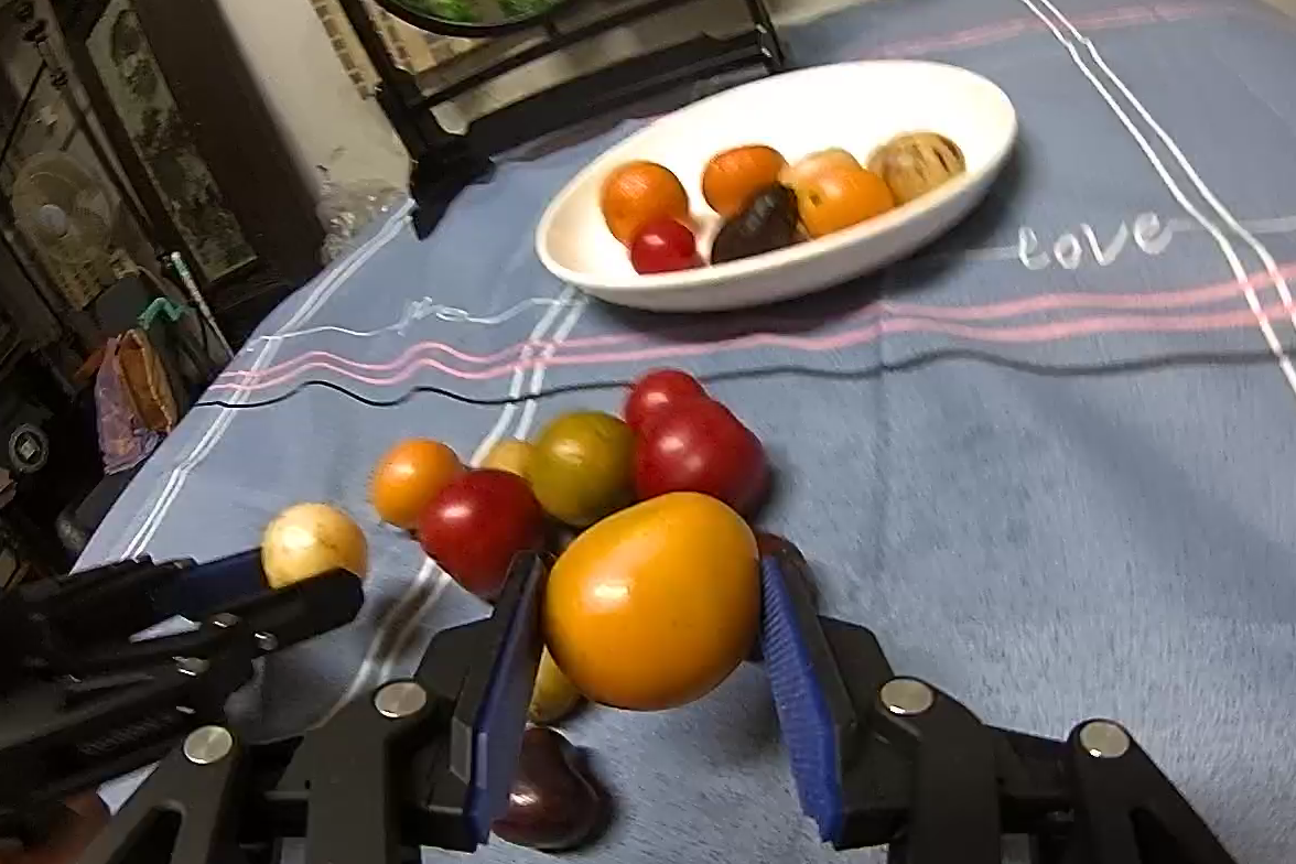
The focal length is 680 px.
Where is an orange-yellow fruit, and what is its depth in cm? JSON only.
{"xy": [654, 598], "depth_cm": 10.5}
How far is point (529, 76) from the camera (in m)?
1.220
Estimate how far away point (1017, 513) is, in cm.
15.9
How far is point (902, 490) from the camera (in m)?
0.184
